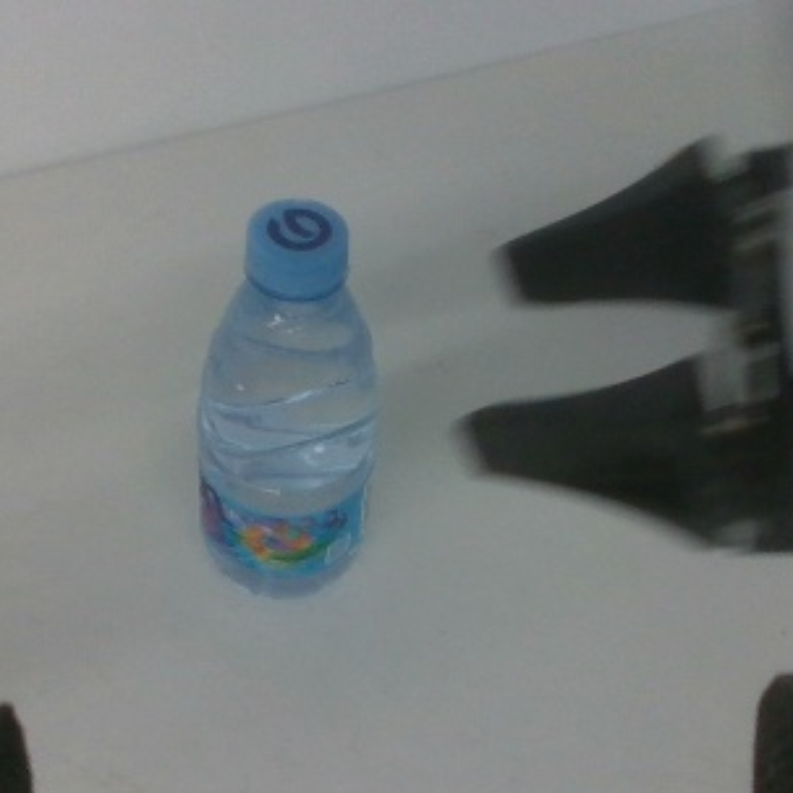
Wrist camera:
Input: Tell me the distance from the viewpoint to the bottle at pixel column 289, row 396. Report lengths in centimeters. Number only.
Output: 37.5
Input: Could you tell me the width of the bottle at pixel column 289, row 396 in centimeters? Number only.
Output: 5.9
